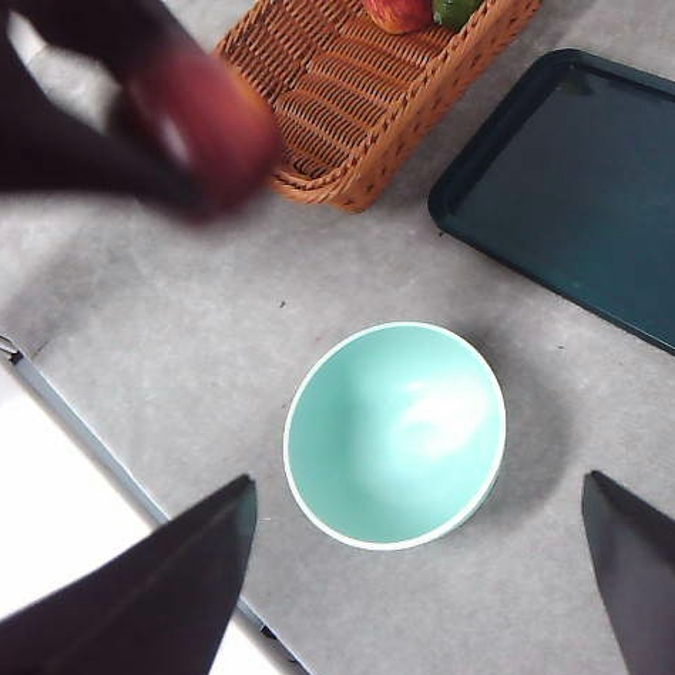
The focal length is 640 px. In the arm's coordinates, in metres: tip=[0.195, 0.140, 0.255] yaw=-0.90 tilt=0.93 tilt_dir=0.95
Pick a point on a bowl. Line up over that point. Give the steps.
Bowl: at (395, 433)
Where the gripper would land: (576, 622)
Gap right in the image ≈ -0.093 m
Gap up in the image ≈ 0.103 m
Image right, in the arm's axes = (cos(yaw), sin(yaw)) = (cos(-0.90), sin(-0.90)) = (0.622, -0.783)
Image up, in the arm's axes = (-sin(yaw), cos(yaw)) = (0.783, 0.622)
Move = gap right · image right + gap up · image up = -0.093 · (0.622, -0.783) + 0.103 · (0.783, 0.622) = (0.023, 0.137) m
Goal = tip + move = (0.195, 0.140) + (0.023, 0.137) = (0.218, 0.277) m
Length of the move = √(0.023² + 0.137²) = 0.139 m
Lined up before the move (within 0.02 m)? 0.139 ≥ 0.02, so no
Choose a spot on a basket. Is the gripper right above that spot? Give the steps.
Basket: at (359, 94)
Where the gripper would land: (576, 622)
Gap right in the image ≈ -0.123 m
Gap up in the image ≈ 0.381 m
Image right, in the arm's axes = (cos(yaw), sin(yaw)) = (cos(-0.90), sin(-0.90)) = (0.622, -0.783)
Image up, in the arm's axes = (-sin(yaw), cos(yaw)) = (0.783, 0.622)
Move = gap right · image right + gap up · image up = -0.123 · (0.622, -0.783) + 0.381 · (0.783, 0.622) = (0.222, 0.333) m
Goal = tip + move = (0.195, 0.140) + (0.222, 0.333) = (0.417, 0.473) m
Length of the move = √(0.222² + 0.333²) = 0.400 m
Lined up (within 0.02 m)? 0.400 ≥ 0.02, so no
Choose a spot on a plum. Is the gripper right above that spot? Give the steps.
Plum: at (207, 117)
Where the gripper would land: (576, 622)
Gap right in the image ≈ -0.057 m
Gap up in the image ≈ 0.104 m
Image right, in the arm's axes = (cos(yaw), sin(yaw)) = (cos(-0.90), sin(-0.90)) = (0.622, -0.783)
Image up, in the arm's axes = (-sin(yaw), cos(yaw)) = (0.783, 0.622)
Move = gap right · image right + gap up · image up = -0.057 · (0.622, -0.783) + 0.104 · (0.783, 0.622) = (0.046, 0.109) m
Goal = tip + move = (0.195, 0.140) + (0.046, 0.109) = (0.241, 0.249) m
Length of the move = √(0.046² + 0.109²) = 0.118 m
Lined up (within 0.02 m)? 0.118 ≥ 0.02, so no
